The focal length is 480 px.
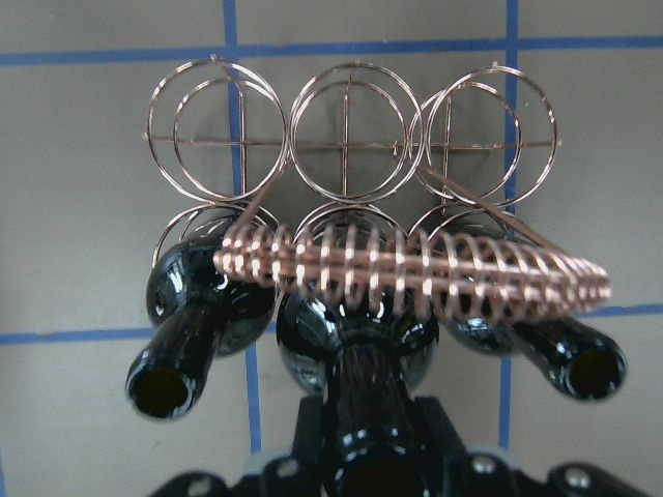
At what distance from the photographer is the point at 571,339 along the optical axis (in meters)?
0.187

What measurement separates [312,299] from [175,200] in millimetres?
253

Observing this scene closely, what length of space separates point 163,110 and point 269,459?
35.3 centimetres

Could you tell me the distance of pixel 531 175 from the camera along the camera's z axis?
1.377ft

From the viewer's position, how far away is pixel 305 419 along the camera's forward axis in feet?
0.470

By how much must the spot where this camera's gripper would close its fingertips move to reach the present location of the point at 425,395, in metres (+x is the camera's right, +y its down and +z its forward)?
(0.074, 0.079, 0.289)

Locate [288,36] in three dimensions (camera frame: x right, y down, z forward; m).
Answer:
(-0.037, -0.174, 0.395)

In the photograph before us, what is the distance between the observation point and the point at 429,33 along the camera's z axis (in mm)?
398

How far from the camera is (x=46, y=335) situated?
16.81 inches

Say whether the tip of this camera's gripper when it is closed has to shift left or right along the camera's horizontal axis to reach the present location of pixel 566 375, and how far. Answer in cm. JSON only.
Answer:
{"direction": "right", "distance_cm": 7.8}

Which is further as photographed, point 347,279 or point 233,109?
point 233,109

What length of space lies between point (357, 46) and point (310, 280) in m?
0.267

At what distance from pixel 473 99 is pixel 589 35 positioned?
0.368ft

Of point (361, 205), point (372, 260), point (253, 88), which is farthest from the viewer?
point (253, 88)

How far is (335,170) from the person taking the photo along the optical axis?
0.412 meters

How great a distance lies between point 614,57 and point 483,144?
13.3 cm

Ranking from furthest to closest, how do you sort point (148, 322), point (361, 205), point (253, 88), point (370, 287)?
point (148, 322) → point (253, 88) → point (361, 205) → point (370, 287)

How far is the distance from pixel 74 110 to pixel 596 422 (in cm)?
54.9

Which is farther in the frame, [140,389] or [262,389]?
[262,389]

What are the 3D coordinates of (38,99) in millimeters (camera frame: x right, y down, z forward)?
(-243, -123, 395)

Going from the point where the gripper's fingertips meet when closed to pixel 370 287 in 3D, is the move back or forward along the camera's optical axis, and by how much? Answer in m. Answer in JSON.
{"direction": "forward", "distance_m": 0.024}

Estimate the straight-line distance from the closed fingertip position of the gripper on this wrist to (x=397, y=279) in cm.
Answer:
4.8

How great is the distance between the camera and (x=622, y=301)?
1.454 feet

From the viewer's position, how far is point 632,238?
0.434 meters

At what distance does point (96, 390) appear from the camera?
43.7 centimetres

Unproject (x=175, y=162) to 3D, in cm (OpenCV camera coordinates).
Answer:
(-13.4, -7.3, 40.8)

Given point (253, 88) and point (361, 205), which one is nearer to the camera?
point (361, 205)
